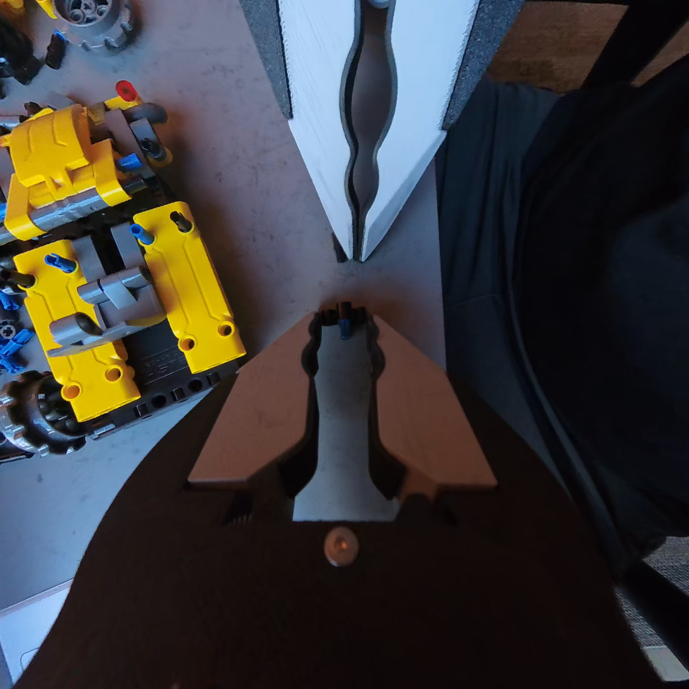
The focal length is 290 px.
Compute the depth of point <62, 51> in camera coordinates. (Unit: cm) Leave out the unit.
16.0
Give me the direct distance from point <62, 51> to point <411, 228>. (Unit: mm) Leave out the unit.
216
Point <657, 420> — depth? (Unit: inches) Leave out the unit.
6.6
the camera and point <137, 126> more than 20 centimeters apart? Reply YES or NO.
NO
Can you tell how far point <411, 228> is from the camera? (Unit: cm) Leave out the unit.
15.9
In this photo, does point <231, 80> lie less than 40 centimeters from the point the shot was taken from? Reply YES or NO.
YES
